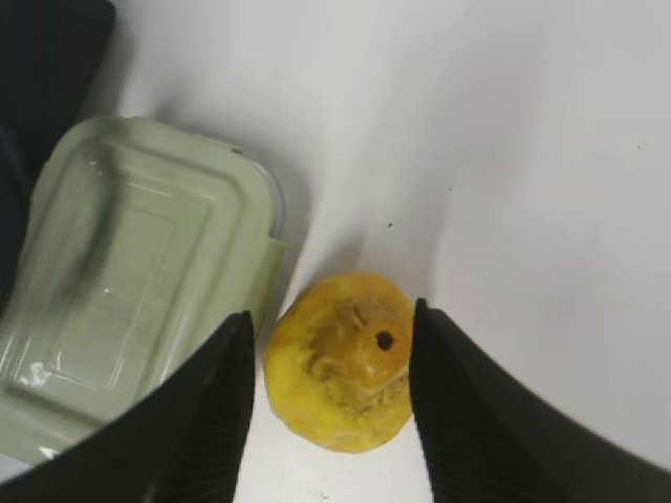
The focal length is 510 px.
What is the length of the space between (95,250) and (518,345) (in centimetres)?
19.3

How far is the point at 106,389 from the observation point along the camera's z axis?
0.663 ft

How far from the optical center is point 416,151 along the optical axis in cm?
26.5

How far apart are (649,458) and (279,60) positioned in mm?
264

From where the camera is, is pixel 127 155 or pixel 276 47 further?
pixel 276 47

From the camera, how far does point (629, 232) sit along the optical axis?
249 mm

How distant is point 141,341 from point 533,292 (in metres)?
0.18

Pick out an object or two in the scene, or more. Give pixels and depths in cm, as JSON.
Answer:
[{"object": "pear", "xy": [340, 362], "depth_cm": 17.8}, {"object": "lunch box", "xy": [136, 284], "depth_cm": 20.7}]

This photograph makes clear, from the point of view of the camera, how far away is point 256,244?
0.21 m

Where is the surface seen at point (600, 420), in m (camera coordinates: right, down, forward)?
(0.120, 0.086, 0.238)

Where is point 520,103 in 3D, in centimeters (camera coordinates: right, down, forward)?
(9.3, -6.6, 26.3)

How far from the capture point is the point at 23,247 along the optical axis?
0.21 meters

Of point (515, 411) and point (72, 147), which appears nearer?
point (515, 411)

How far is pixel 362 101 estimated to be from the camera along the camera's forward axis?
27.1 centimetres

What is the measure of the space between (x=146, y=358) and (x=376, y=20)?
0.20 m

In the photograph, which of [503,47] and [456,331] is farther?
[503,47]

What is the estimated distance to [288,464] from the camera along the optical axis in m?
0.25

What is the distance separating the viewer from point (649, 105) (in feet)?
0.84
